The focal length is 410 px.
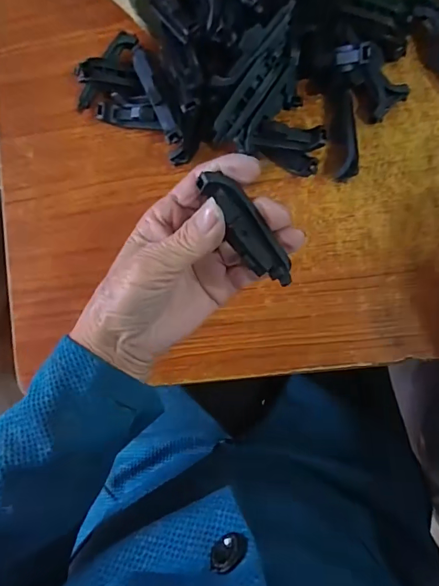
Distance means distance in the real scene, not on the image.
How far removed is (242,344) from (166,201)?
14.0cm

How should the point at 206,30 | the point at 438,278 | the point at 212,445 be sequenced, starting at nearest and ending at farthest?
the point at 206,30 → the point at 438,278 → the point at 212,445

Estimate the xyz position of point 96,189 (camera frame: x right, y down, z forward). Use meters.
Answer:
(-0.107, -0.090, 0.356)

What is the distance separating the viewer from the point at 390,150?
327 mm

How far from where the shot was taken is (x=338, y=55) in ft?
1.00

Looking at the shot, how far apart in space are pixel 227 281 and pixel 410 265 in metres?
0.15

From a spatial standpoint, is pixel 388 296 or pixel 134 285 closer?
pixel 134 285

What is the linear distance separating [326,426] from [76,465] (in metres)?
0.24

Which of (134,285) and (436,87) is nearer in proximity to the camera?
(134,285)

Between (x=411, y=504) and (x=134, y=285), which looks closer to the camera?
(x=134, y=285)

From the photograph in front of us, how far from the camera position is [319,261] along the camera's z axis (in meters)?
0.33

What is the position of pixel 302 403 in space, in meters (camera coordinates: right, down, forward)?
(0.084, 0.111, 0.414)

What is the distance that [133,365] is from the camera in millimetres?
265

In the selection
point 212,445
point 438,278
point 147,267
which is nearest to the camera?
point 147,267

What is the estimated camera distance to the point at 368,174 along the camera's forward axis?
12.91 inches

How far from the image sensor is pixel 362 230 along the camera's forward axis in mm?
327

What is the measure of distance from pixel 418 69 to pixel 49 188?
32.0 centimetres

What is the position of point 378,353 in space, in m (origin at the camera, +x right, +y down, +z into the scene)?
(0.124, 0.047, 0.321)

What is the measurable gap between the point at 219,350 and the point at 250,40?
231 millimetres

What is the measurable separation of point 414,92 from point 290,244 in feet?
0.65

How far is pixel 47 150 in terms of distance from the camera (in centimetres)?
36.2

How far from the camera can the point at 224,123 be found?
0.984 feet

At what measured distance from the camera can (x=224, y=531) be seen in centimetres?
23.0
